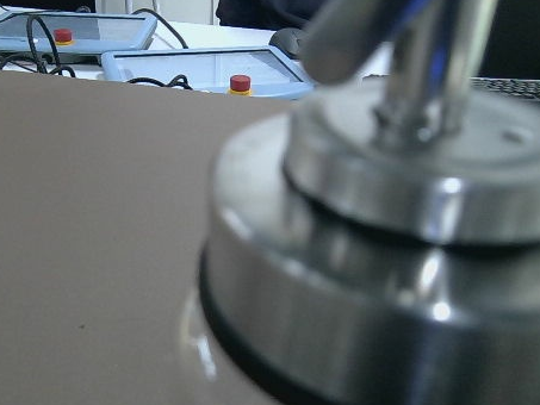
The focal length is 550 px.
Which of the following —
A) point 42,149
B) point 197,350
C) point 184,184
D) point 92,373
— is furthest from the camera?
point 42,149

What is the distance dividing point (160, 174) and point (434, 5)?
8.92 inches

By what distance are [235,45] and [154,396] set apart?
2.991 feet

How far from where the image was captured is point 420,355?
258mm

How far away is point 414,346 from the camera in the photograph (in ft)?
0.853

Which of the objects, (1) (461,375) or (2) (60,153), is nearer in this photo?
(1) (461,375)

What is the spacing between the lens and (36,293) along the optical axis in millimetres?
280

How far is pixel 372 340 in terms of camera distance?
0.262 metres

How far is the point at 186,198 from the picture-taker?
0.375 m

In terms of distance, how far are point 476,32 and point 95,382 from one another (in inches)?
9.07

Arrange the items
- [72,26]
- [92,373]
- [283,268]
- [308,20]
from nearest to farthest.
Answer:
1. [92,373]
2. [283,268]
3. [72,26]
4. [308,20]

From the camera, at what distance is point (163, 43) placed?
1.031 m

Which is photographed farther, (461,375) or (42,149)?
(42,149)

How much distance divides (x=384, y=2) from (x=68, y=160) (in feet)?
0.871

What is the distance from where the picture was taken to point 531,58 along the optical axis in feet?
1.868

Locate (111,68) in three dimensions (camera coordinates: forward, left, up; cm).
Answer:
(81.4, 23.5, 19.9)

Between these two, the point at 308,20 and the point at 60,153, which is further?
the point at 308,20

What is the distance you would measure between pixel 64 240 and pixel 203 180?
11.4 cm

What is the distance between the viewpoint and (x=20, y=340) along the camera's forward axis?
0.251m

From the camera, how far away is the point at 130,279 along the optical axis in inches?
11.68

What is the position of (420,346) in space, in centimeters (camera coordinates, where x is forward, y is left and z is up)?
(26.0, -7.0, -6.7)

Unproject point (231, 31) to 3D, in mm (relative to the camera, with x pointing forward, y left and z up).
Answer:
(1152, 80, 352)

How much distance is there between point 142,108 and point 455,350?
1.164 feet
